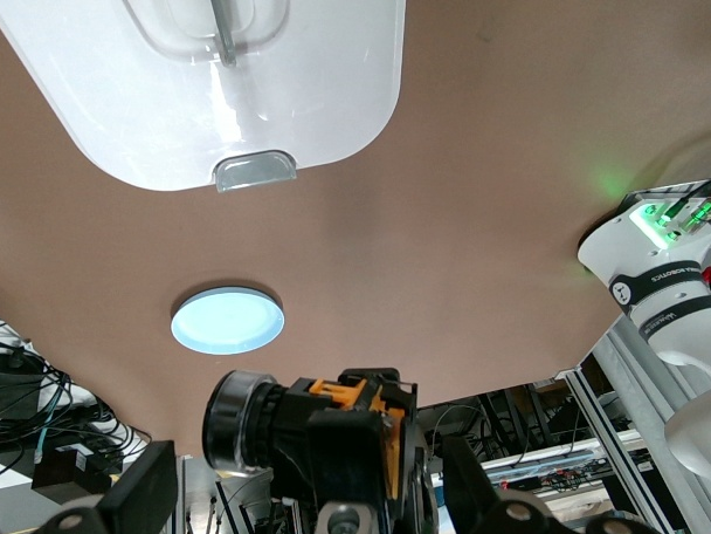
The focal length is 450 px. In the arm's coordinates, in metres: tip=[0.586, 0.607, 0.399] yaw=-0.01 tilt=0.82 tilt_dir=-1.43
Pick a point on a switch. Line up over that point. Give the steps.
Switch: at (313, 440)
Going straight down, the gripper lands at: (260, 90)
Gap right in the image ≈ 0.002 m
Gap up in the image ≈ -0.053 m
Image right, in the arm's axes = (cos(yaw), sin(yaw)) = (cos(-0.01), sin(-0.01)) = (1.000, -0.010)
Image up, in the arm's axes = (-sin(yaw), cos(yaw)) = (0.010, 1.000)
Move = gap right × image right + gap up × image up = 0.002 × (1.000, -0.010) + (-0.053) × (0.010, 1.000) = (0.001, -0.053) m
Target = tip + move = (0.586, 0.607) + (0.001, -0.053) = (0.587, 0.554) m
Distance to move = √(0.001² + (-0.053)²) = 0.053 m
Lined up to begin with (within 0.02 m)? 0.053 ≥ 0.02, so no
